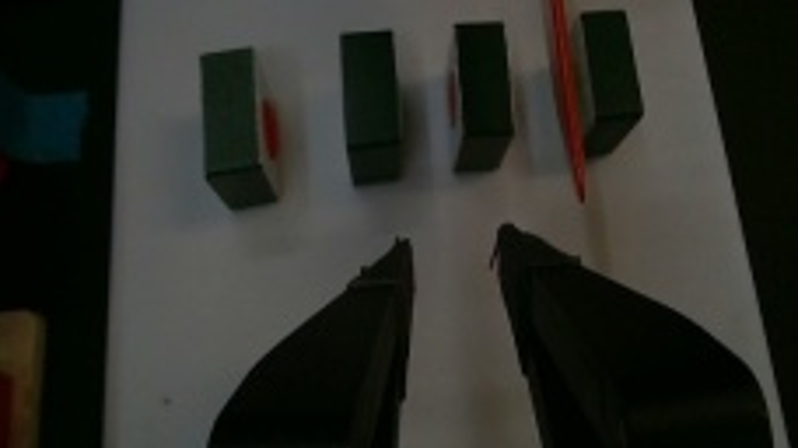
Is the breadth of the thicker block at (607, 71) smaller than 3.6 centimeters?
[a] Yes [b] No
[a]
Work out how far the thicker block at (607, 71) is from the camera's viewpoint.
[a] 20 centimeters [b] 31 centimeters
[a]
